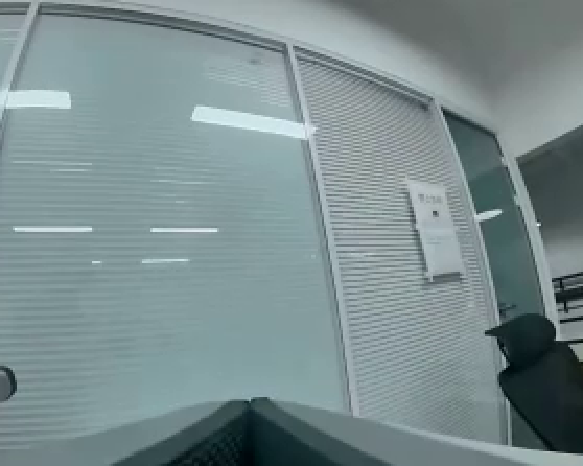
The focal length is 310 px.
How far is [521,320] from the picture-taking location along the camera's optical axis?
1.062 meters

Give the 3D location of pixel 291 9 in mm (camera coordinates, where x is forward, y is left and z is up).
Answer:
(1508, -29, 1196)

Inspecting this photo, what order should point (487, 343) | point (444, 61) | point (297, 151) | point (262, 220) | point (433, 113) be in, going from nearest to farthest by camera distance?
point (262, 220), point (297, 151), point (487, 343), point (433, 113), point (444, 61)

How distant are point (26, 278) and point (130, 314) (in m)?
0.296

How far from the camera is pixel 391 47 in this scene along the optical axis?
1.891m

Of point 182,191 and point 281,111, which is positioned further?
point 281,111

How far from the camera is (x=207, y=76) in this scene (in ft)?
3.653

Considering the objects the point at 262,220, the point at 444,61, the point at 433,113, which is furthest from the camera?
the point at 444,61

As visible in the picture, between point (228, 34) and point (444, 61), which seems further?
point (444, 61)

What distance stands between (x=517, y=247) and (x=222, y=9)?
7.761 ft

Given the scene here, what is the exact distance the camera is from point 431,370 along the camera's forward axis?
4.106ft

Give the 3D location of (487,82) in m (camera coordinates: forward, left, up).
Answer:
(2.576, -1.819, 1.367)

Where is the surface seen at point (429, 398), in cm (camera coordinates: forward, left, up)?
(120.5, -59.6, -68.4)

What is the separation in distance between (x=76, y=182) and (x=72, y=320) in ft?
1.284

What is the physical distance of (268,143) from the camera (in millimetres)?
1152

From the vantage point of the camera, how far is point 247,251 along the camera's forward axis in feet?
3.216

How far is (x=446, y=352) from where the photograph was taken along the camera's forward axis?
1333mm

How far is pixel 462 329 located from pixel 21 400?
174.6 centimetres

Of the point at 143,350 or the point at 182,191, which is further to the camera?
the point at 182,191

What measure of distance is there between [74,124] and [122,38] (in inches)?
17.08

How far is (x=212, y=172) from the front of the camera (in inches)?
39.34

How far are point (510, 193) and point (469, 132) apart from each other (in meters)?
0.596

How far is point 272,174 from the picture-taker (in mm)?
1118
